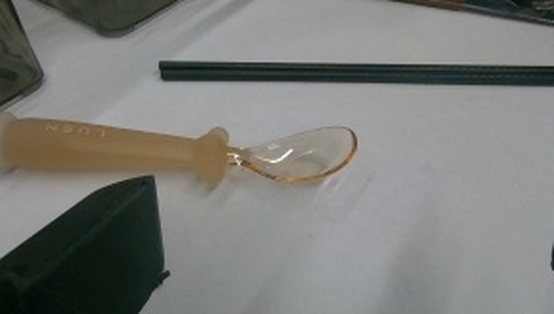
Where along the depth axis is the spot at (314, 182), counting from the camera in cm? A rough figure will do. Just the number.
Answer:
16
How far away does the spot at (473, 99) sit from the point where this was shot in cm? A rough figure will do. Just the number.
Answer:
20
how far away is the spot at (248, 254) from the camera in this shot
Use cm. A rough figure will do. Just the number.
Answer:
14
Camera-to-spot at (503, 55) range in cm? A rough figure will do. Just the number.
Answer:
23
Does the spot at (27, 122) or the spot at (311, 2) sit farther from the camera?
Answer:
spot at (311, 2)
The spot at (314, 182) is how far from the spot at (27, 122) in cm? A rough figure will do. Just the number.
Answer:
10
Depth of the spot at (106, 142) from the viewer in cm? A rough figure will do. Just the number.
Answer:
15
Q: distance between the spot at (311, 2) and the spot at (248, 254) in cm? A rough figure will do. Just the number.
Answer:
17
